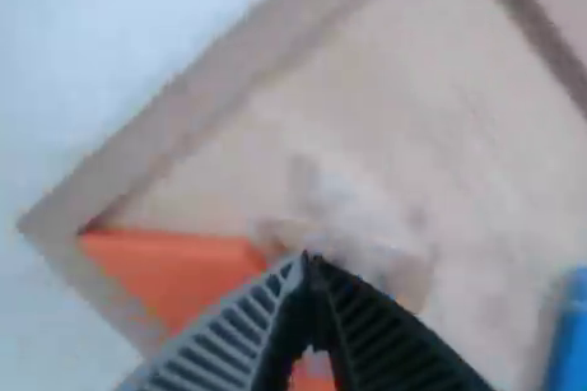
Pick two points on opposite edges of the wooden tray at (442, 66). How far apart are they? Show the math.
Real span ≈ 10.3 cm
Opposite edges: (242, 22), (541, 360)
Span in the image = sqrt((541 - 242)^2 + (360 - 22)^2) = 451 px
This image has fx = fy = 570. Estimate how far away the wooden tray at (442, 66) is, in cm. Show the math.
Distance = focal length * real span / span in the image = 570 * 10.3 / 451 = 13.0 cm
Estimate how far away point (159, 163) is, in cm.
12.6
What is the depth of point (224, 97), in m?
0.121
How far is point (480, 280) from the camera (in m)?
0.133
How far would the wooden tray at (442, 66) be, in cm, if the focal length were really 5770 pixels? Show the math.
Distance = focal length * real span / span in the image = 5770 * 10.3 / 451 = 131.8 cm
